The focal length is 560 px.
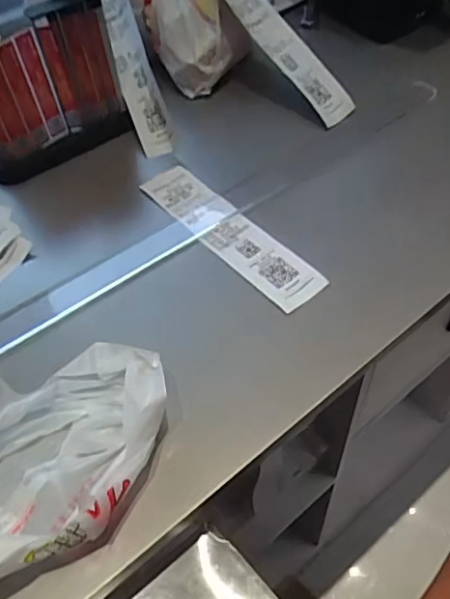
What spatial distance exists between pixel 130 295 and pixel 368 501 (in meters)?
0.947

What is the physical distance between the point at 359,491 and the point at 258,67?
3.000 feet

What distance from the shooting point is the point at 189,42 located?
71.6 centimetres

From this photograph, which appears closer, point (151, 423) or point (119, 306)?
point (151, 423)

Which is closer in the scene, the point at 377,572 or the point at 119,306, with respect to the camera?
the point at 119,306

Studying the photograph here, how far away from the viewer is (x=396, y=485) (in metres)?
1.281

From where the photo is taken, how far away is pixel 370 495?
48.84 inches

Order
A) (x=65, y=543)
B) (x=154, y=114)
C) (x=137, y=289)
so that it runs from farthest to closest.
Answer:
(x=154, y=114) > (x=137, y=289) > (x=65, y=543)

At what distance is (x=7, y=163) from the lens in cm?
64.3

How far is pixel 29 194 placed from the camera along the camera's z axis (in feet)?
2.215

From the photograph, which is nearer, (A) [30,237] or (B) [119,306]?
(B) [119,306]

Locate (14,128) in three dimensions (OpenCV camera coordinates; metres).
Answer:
(-0.220, -0.175, 0.626)

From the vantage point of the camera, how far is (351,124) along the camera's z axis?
2.239ft

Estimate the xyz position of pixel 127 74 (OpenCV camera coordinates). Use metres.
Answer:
(-0.108, -0.250, 0.672)

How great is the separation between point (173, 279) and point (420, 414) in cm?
82.9

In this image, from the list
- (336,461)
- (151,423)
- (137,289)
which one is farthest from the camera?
(336,461)

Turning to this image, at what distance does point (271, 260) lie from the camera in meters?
0.552

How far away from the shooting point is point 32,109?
63.1 cm

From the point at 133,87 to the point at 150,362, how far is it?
37.2 centimetres

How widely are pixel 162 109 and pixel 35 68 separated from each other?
5.35 inches

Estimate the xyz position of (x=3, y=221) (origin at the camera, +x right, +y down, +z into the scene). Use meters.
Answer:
(-0.219, -0.075, 0.584)

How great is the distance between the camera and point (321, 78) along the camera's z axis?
0.684m

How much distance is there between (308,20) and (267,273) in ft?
1.519
